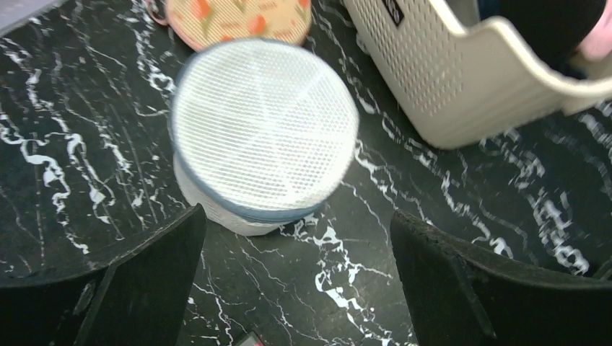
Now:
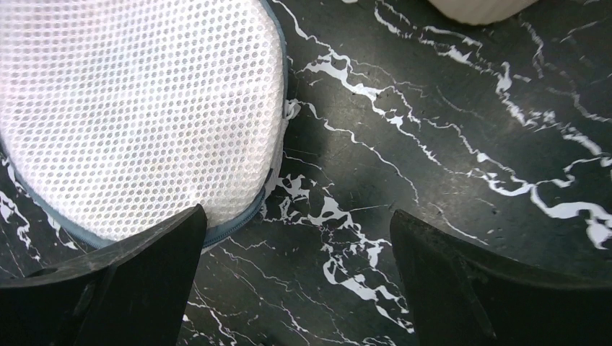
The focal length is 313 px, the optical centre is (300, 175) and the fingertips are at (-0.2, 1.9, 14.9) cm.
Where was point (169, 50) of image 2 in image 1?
[291, 105]
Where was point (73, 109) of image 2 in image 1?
[220, 117]
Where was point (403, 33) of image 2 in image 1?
[396, 139]
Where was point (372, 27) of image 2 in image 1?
[378, 129]
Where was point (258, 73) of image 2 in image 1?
[342, 132]
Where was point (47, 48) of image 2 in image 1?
[221, 83]
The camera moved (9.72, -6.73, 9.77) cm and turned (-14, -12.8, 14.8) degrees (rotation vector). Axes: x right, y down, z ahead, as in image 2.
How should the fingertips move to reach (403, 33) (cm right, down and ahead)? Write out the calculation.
Match in image 1: (396, 139)
Lens distortion: small
Corrected for the turn = (396, 139) rotated by (14, 12.8, -14.8) degrees = (464, 11)
Shift in x = 464 - 403 = 61 px
Pixels from centre = 464 - 300 = 164 px
Depth = (focal length · move right - pixels from centre · move ahead) / shift = (313 · 9.72 - 164 · 9.77) / 61 = (3042.36 - 1602.28) / 61 = 1440.08 / 61 = 23.6 cm
Right of the camera ≈ 7.9 cm
Down from the camera ≈ -10.9 cm
From the fingertips = (right, down, depth) - fingertips = (7.9, -10.9, 23.6) - (-0.2, 1.9, 14.9) = (8.1, -12.8, 8.7) cm
Between the fingers? no
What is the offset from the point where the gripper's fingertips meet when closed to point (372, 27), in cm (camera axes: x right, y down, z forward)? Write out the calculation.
Match in image 1: (378, 129)
Lens distortion: small
Corrected for the turn = (378, 129) rotated by (14, 12.8, -14.8) degrees = (439, 7)
Shift in x = 439 - 372 = 67 px
Pixels from centre = 439 - 300 = 139 px
Depth = (focal length · move right - pixels from centre · move ahead) / shift = (313 · 9.72 - 139 · 9.77) / 67 = (3042.36 - 1358.03) / 67 = 1684.33 / 67 = 25.1 cm
Right of the camera = (x - centre x) · depth / focal length = (372 - 300) · 25.1 / 313 = 5.8 cm
Down from the camera = (y - centre y) · depth / focal length = (27 - 175) · 25.1 / 313 = -11.9 cm
From the fingertips = (right, down, depth) - fingertips = (5.8, -11.9, 25.1) - (-0.2, 1.9, 14.9) = (6.0, -13.8, 10.2) cm
Between the fingers? no
